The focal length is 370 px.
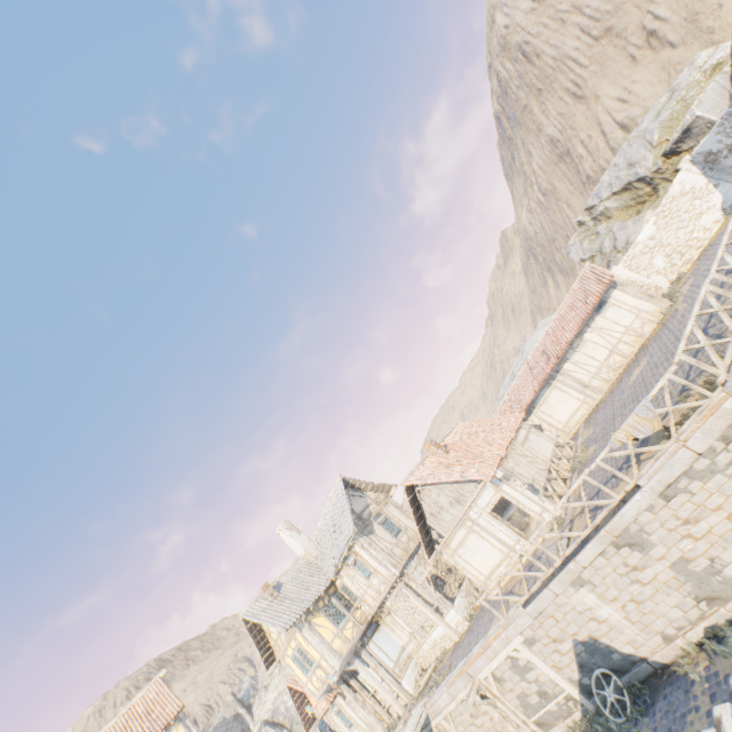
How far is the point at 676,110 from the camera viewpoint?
20984mm

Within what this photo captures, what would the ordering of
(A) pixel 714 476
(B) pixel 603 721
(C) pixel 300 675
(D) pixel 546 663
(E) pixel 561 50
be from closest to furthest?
(A) pixel 714 476
(B) pixel 603 721
(D) pixel 546 663
(C) pixel 300 675
(E) pixel 561 50

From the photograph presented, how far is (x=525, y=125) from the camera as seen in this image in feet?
209

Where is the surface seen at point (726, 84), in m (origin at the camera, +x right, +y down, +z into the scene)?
(18.49, -14.44, 18.75)

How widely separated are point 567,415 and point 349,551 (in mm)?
15112

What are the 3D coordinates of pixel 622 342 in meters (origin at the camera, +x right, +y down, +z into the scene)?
(13.81, -1.26, 19.69)

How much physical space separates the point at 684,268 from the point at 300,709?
1387 inches

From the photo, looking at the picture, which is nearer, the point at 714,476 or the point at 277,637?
the point at 714,476

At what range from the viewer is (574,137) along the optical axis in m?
49.4

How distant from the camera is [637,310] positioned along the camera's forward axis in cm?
1903

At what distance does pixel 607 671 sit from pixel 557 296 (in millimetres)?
61893

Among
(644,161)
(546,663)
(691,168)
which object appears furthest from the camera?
(644,161)

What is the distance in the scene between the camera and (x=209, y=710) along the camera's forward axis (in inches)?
2842

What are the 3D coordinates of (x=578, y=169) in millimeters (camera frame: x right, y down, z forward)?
(28713, -26546, 49531)

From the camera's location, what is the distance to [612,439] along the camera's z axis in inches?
386

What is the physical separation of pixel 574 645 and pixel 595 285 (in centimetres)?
1677

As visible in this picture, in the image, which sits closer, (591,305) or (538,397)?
(591,305)

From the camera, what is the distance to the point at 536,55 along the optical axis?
182ft

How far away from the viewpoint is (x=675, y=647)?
997cm

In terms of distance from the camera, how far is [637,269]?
21.1 metres

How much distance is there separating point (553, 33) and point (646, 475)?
67.6 m

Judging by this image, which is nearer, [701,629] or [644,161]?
[701,629]

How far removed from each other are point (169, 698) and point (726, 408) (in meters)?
30.8
